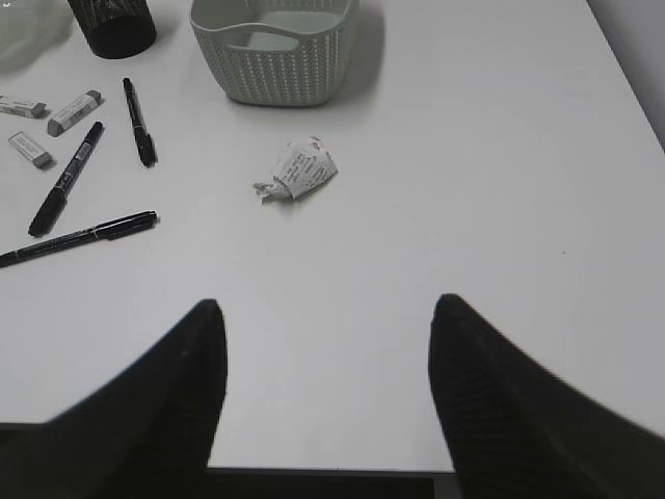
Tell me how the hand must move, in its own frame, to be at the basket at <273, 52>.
Left by 4.2 cm, up by 2.9 cm, forward by 38.0 cm
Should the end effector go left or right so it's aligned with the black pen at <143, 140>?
Left
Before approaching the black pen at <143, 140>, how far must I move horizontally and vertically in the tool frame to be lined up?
Left by 16.9 cm, down by 5.0 cm
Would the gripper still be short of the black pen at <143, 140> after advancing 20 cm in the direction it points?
Yes
